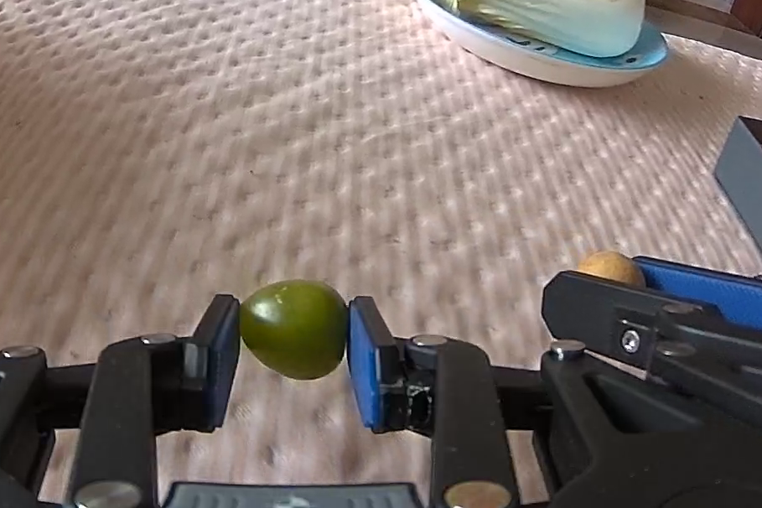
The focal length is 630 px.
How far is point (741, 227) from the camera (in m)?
0.284
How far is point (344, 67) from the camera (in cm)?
37.9
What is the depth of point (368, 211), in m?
0.273
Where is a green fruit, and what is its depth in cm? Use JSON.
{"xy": [293, 339], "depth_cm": 14.3}
